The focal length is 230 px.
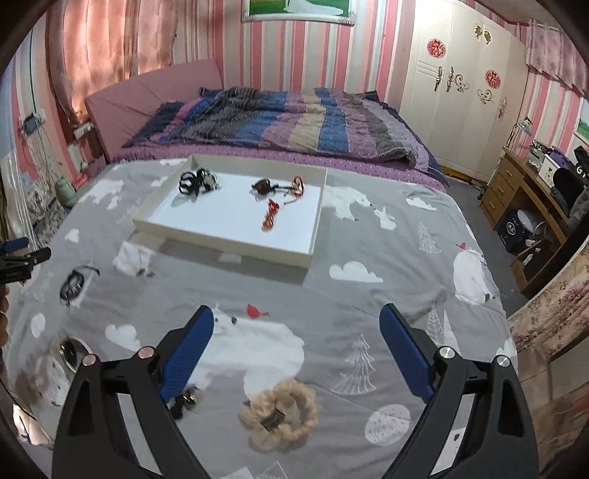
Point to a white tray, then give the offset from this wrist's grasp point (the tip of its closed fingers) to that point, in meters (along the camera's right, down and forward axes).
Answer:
[228, 241], offset (-0.097, -0.037, 0.189)

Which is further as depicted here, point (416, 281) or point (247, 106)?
point (247, 106)

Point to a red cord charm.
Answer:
(298, 184)

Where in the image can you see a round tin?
[72,350]

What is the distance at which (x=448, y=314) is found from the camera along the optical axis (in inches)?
11.12

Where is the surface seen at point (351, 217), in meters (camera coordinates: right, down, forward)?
(0.104, -0.046, 0.411)

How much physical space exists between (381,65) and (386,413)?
3.088 meters

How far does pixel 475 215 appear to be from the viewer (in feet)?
5.735

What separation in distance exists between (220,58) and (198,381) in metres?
3.342

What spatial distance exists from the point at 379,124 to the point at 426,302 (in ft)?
5.098

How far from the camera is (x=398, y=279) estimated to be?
0.324 metres

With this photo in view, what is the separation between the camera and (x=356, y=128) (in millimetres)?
1341

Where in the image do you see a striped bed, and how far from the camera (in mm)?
(280, 114), 1463 mm

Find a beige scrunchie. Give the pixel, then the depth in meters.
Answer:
(280, 415), 0.188 meters

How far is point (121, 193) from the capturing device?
0.438 meters

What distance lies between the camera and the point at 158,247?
338mm

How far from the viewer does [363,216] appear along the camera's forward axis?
41.3cm

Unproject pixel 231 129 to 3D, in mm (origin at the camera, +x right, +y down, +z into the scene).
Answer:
(-390, -693, 1235)

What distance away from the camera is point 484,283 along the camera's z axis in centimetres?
31.2

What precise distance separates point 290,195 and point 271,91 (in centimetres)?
225.9

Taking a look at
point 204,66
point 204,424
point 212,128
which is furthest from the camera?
point 204,66

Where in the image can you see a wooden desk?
(530, 192)

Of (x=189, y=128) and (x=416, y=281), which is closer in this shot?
(x=416, y=281)
